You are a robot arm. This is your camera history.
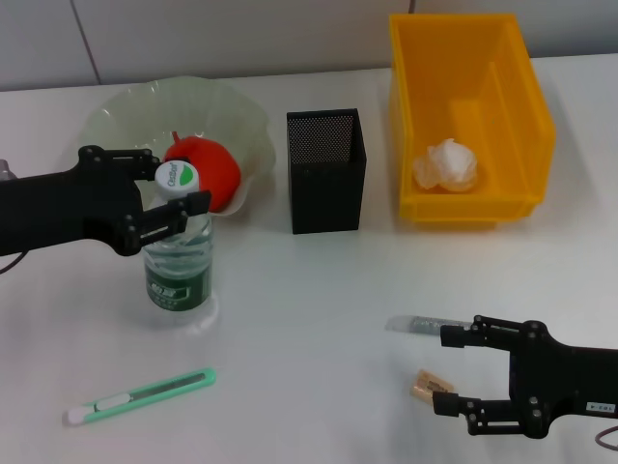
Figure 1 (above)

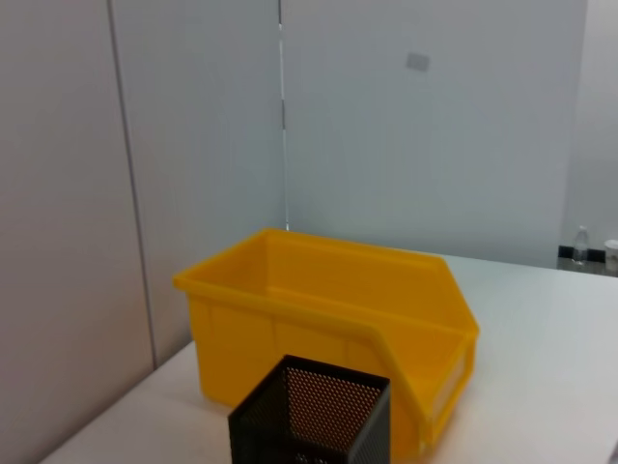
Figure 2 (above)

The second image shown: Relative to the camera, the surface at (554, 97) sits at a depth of 0.77 m.
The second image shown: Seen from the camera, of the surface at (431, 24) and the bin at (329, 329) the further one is the surface at (431, 24).
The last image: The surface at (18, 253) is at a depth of 0.41 m.
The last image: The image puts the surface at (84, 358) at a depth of 0.48 m.
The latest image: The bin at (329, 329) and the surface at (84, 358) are 0.21 m apart.
